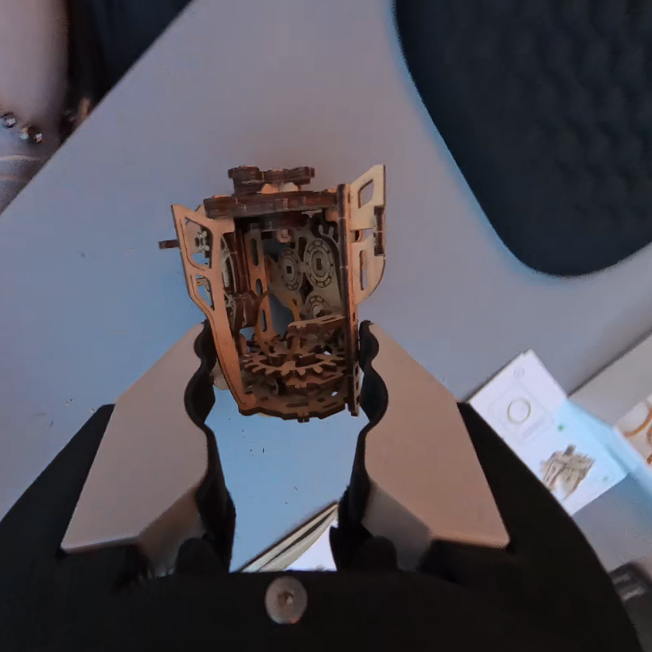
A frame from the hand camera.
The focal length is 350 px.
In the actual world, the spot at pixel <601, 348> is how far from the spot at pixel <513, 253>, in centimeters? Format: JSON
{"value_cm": 9.1}
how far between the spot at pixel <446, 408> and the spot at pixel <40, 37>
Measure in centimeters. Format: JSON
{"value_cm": 26.5}
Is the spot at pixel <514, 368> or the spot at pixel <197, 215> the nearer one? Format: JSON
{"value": "spot at pixel <197, 215>"}
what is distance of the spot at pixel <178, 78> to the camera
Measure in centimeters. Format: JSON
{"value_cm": 15.4}
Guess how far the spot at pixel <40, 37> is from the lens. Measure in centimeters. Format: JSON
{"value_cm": 18.4}
